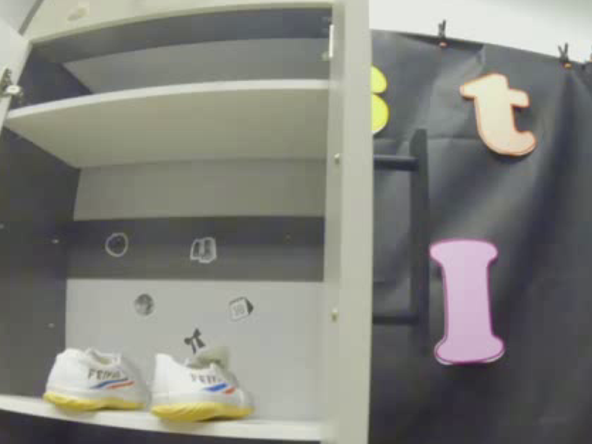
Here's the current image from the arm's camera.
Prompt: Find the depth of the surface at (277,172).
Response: 0.779m.

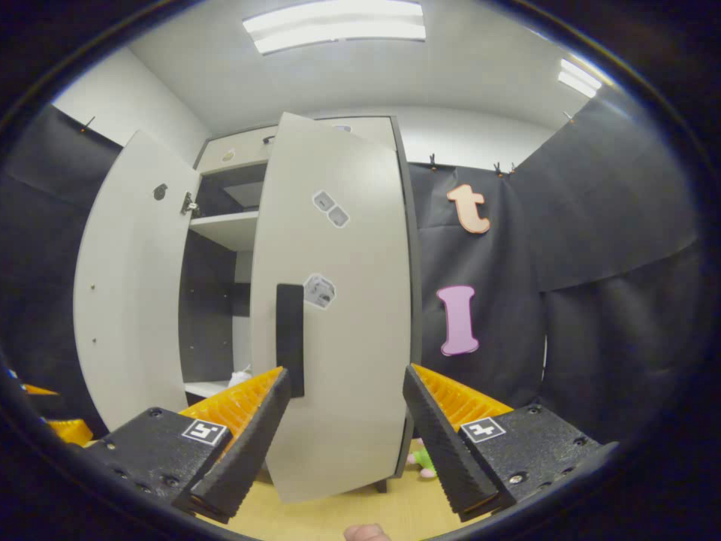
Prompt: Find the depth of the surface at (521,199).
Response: 0.922m.

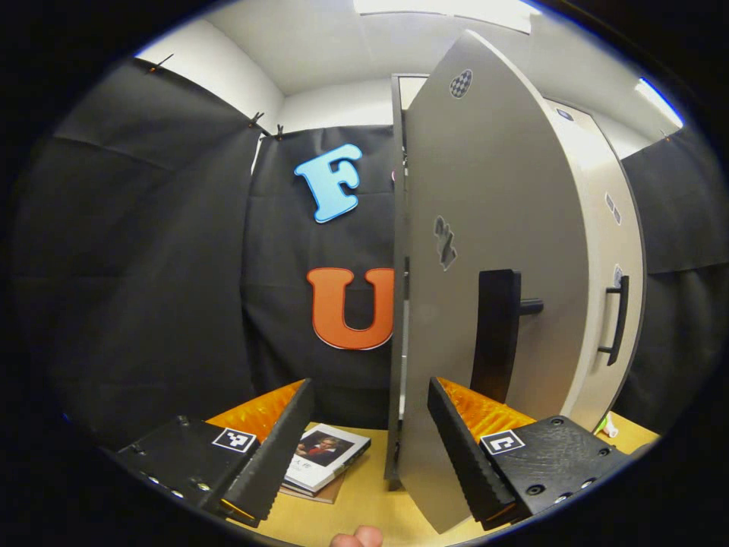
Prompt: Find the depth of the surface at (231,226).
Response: 0.725m.

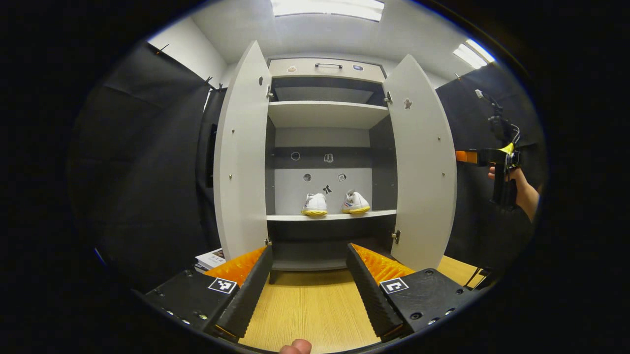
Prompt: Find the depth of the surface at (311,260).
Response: 0.492m.

